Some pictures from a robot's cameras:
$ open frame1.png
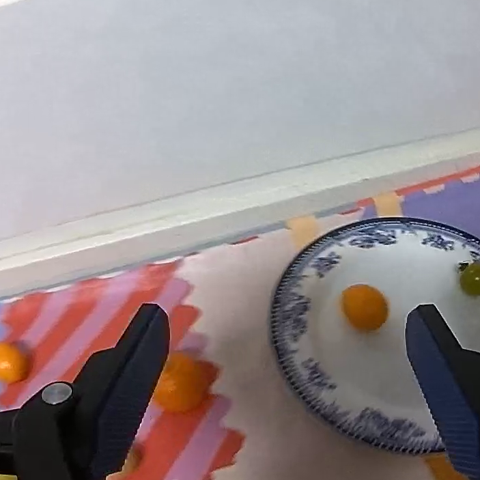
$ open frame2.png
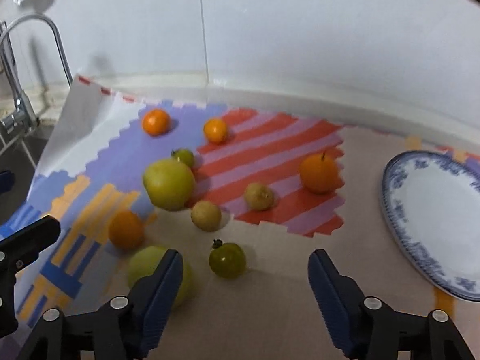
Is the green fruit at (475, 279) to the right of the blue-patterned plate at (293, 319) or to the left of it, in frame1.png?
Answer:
right
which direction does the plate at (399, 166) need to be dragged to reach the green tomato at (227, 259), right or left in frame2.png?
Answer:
left
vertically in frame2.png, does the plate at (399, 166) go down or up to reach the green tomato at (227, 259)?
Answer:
down
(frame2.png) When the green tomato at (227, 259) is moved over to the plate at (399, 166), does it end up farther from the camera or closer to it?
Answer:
farther
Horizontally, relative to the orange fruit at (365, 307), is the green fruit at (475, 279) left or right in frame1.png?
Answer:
right
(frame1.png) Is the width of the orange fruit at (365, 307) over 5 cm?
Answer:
no
